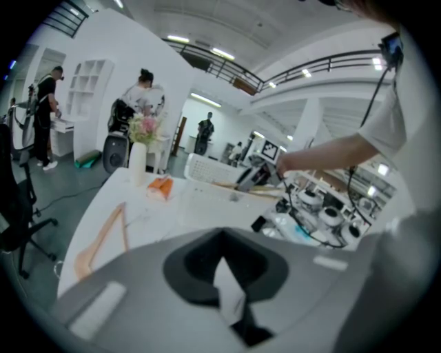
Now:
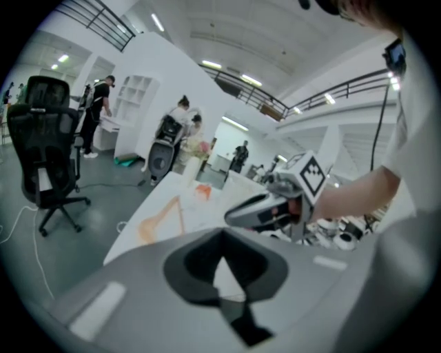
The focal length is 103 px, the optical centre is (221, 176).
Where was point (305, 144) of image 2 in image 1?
[282, 118]
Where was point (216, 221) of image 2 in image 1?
[179, 228]
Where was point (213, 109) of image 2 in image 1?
[177, 83]
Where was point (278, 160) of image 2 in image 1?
[254, 137]
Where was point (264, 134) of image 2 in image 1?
[238, 110]
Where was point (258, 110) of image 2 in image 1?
[230, 84]
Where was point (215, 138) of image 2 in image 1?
[184, 118]
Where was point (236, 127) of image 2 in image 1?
[207, 103]
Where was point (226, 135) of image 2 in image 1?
[197, 113]
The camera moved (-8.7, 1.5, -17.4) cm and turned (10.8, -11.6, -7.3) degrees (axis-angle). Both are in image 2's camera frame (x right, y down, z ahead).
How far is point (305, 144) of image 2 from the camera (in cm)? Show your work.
Same point in image 1: (282, 118)
Lens distortion: too large to triangulate
Depth ≈ 310.2 cm
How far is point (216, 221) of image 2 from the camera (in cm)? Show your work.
Same point in image 1: (179, 228)
Lens distortion: too large to triangulate
Depth ≈ 48.9 cm
